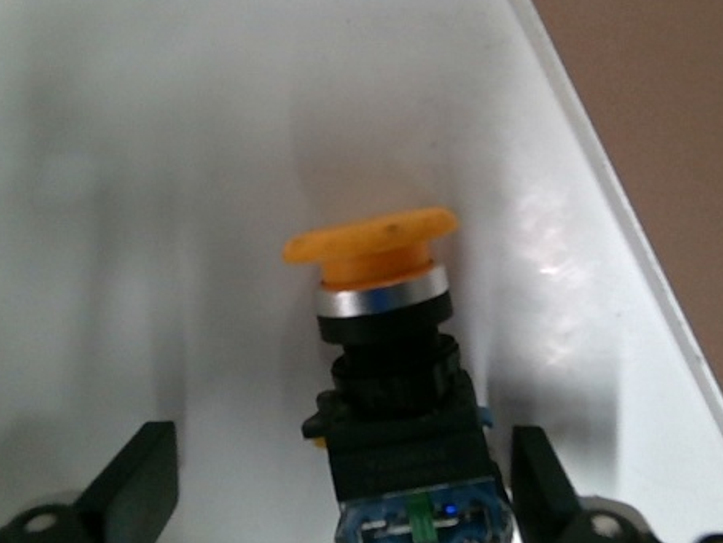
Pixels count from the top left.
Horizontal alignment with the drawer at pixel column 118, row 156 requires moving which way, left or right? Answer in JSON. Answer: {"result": "left"}
